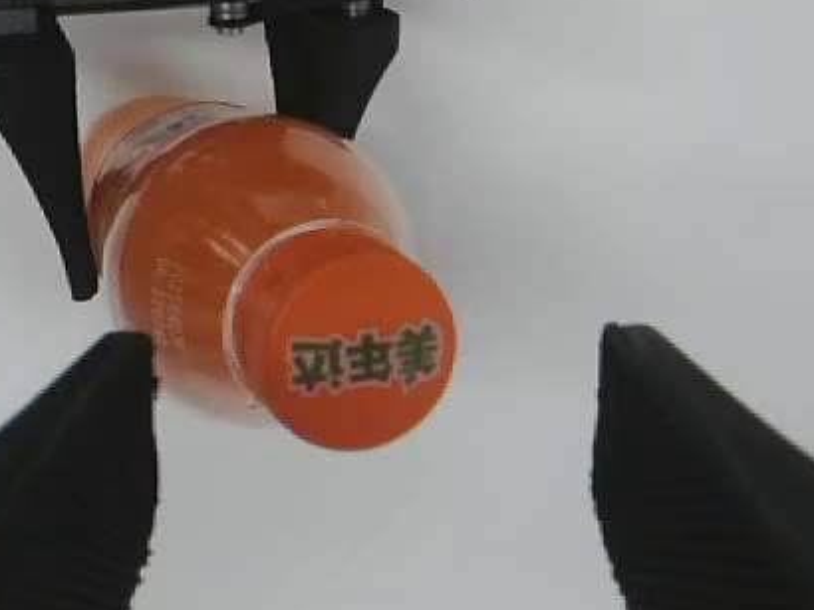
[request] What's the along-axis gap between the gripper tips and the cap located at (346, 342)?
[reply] 1.4cm
